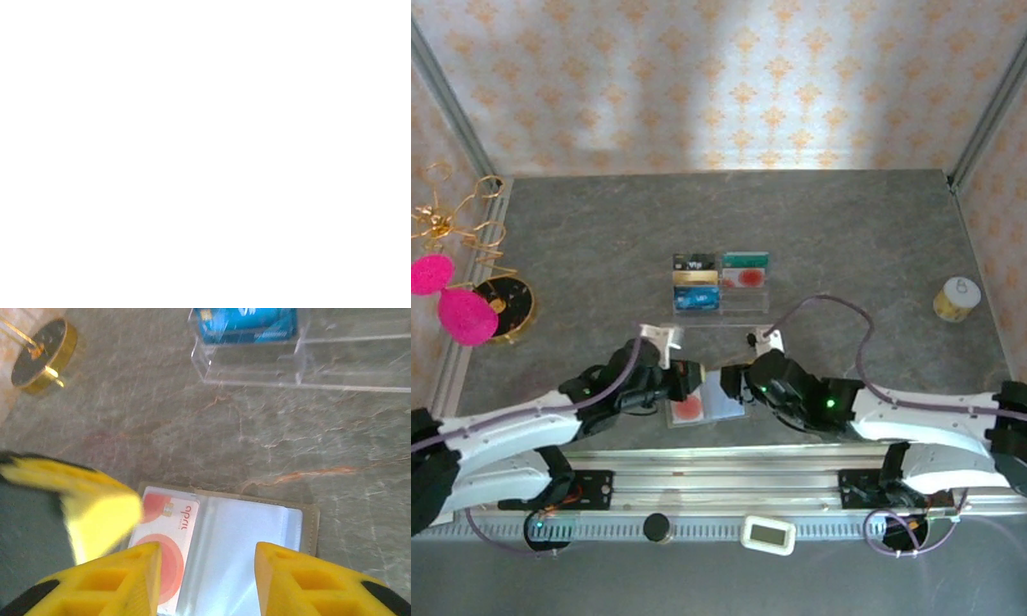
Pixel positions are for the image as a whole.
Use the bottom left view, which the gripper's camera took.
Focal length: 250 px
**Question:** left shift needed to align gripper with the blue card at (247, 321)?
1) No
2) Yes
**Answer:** 1

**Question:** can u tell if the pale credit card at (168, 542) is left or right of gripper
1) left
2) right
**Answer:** 1

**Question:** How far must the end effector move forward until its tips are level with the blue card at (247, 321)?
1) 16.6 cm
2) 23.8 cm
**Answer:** 1

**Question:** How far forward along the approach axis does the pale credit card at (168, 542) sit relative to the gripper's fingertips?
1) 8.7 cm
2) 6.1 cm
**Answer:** 1

